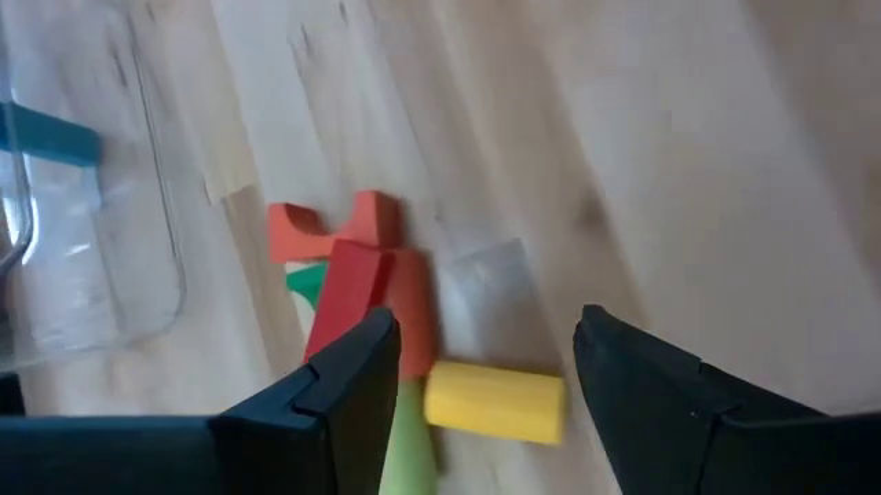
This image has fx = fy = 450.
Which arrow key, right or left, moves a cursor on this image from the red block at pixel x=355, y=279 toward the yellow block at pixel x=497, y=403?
right
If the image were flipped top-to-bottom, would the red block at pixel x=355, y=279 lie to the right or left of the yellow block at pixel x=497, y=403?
left
